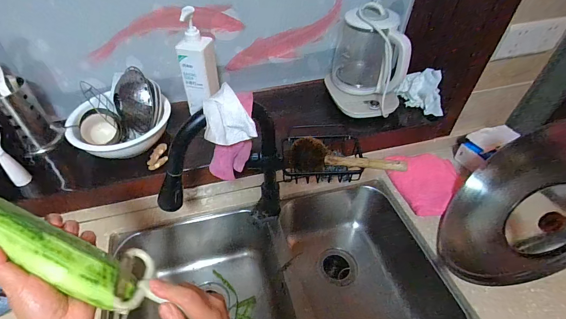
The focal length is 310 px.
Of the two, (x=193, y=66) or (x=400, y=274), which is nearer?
(x=193, y=66)

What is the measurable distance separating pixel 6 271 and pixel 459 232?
0.788m

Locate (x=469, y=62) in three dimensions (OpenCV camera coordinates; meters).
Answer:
(0.444, -0.233, 0.776)

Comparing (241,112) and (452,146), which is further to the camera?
(452,146)

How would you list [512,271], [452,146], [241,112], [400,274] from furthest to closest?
[452,146] → [400,274] → [512,271] → [241,112]

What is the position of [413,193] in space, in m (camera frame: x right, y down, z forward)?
(0.330, 0.089, 0.808)

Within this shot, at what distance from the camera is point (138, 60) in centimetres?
78.0

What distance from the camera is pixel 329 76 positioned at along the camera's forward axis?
36.45 inches

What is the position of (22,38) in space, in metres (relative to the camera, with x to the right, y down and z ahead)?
(-0.598, -0.278, 0.663)

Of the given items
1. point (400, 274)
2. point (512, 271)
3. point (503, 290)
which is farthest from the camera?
point (400, 274)

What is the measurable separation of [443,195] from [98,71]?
3.059 ft

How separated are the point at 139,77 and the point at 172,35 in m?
0.157

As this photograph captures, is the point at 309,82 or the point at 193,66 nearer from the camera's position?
the point at 193,66

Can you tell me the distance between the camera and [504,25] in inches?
27.52

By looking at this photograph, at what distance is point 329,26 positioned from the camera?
0.866 m

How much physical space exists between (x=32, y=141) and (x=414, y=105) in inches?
40.12

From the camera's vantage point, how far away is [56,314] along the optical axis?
28.4cm

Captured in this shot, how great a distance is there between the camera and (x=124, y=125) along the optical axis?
708mm

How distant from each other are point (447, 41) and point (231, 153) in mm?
632

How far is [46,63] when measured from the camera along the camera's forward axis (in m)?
0.715

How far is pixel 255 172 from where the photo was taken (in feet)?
2.206

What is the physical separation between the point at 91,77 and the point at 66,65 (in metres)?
0.057

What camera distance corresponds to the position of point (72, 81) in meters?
0.760
